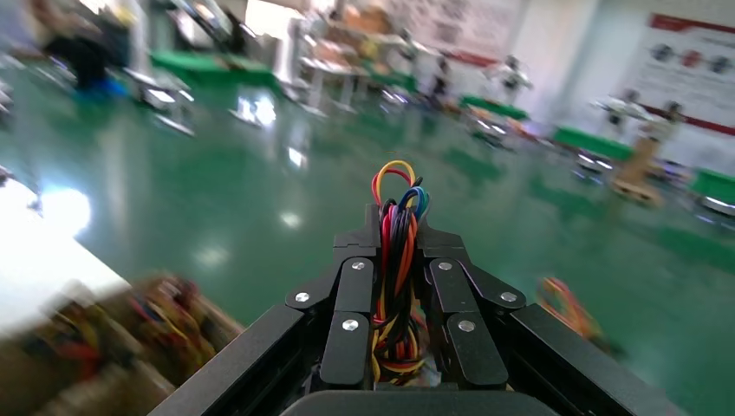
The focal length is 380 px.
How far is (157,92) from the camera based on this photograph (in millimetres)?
4294

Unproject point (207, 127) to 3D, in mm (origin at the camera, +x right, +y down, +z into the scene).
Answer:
(-1780, -925, 4123)

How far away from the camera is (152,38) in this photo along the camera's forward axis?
426.0 centimetres

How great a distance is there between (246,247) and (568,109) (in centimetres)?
522.0

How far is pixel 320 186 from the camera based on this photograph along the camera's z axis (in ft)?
10.98

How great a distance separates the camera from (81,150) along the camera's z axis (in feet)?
10.29

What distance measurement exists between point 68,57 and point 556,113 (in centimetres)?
624.2

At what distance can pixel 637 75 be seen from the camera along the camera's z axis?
507.1 centimetres

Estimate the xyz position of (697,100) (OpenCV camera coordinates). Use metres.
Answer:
(4.218, -1.447, 4.827)

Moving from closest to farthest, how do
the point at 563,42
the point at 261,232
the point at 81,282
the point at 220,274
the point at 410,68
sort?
the point at 81,282
the point at 220,274
the point at 261,232
the point at 563,42
the point at 410,68

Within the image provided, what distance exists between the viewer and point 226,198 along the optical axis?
9.345ft

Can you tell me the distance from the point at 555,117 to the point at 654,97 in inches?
48.29

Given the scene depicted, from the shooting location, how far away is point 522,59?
5683mm

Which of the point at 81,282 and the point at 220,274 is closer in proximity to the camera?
the point at 81,282

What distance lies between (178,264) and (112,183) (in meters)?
1.15

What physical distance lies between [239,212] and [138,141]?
1.60 metres

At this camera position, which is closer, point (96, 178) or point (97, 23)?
point (96, 178)

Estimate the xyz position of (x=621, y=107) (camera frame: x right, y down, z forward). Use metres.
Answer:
(3.514, -1.463, 5.247)

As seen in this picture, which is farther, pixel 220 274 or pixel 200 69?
pixel 200 69

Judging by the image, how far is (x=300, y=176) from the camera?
3.44 meters

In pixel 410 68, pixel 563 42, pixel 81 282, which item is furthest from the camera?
pixel 410 68

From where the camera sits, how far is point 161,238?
2275 millimetres

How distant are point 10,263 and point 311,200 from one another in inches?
88.39
